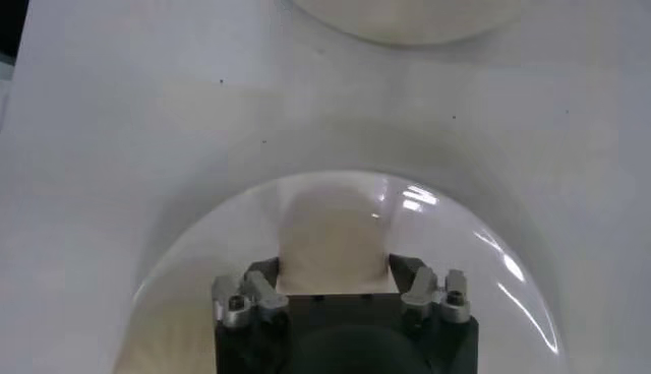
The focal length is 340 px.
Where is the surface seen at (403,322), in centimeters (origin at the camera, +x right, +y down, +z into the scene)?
(3.3, 5.6, 14.5)

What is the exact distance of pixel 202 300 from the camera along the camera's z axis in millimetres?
235

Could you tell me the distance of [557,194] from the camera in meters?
0.27

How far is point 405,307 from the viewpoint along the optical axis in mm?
152

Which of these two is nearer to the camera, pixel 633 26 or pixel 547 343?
pixel 547 343

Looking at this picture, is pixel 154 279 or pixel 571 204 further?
pixel 571 204

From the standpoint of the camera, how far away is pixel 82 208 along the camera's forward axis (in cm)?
25.3

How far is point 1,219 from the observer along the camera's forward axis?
250 millimetres

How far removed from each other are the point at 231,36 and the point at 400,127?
155 millimetres

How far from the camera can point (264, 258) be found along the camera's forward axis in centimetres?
24.4

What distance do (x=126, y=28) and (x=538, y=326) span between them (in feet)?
1.27

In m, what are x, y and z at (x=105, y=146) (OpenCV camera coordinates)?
(-0.173, -0.036, 0.258)

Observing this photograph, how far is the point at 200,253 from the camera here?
0.23m

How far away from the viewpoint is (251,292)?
0.541 ft

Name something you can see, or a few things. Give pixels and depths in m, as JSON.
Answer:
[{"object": "plate", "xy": [488, 264], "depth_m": 0.241}, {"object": "pale bun", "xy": [335, 244], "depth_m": 0.260}]

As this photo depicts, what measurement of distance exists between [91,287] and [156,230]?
6.3 centimetres

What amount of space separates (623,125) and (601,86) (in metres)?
0.04
